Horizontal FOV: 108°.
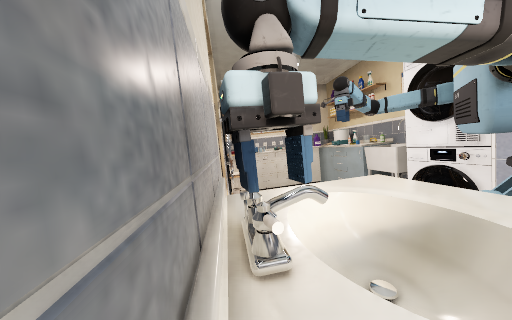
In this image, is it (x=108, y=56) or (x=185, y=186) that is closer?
(x=108, y=56)

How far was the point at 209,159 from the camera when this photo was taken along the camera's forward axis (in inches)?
14.58

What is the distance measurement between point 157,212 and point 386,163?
3.007m

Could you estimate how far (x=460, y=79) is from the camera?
0.764 metres

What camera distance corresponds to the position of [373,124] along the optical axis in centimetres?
338.5

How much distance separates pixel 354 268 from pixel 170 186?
43.9 cm

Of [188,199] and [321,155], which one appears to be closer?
[188,199]

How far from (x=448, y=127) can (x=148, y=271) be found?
2.137m

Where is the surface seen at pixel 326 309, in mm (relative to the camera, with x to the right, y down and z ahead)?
(64, 136, 169)

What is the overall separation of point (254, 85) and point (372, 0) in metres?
0.129

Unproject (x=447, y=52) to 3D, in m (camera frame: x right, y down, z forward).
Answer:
(0.207, -0.116, 0.202)

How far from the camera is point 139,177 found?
0.075 m

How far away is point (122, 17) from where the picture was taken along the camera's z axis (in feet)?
0.249

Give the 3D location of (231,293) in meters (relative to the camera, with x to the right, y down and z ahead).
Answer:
(-0.025, 0.138, 0.193)

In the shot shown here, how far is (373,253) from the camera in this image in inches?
16.43

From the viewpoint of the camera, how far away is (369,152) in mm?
2764

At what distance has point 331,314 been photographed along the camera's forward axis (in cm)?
16.3

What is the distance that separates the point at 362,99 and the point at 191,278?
47.24 inches

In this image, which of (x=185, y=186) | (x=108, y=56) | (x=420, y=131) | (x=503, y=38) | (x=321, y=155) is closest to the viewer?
(x=108, y=56)

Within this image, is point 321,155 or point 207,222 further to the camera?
point 321,155

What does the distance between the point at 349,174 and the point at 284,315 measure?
3580 mm

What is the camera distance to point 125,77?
0.073 m

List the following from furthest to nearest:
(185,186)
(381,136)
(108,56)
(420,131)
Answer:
(381,136)
(420,131)
(185,186)
(108,56)
